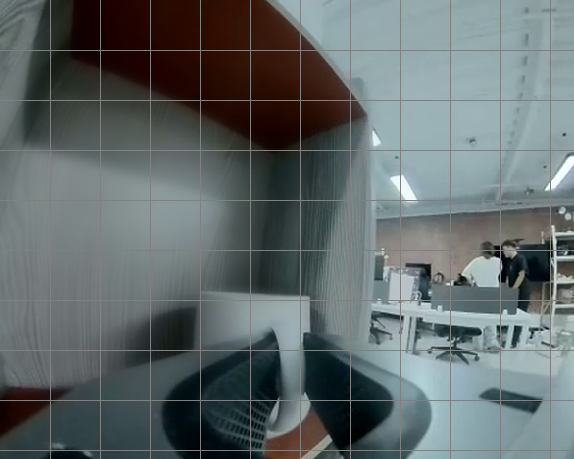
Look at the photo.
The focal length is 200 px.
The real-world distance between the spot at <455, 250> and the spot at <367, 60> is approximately 14 ft.
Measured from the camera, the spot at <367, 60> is 5 ft away.
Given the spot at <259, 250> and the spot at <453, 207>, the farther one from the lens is the spot at <453, 207>.
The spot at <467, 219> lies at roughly 12 ft from the camera.
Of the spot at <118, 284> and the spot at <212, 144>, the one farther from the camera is the spot at <212, 144>.
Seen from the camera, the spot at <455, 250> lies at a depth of 12 ft.
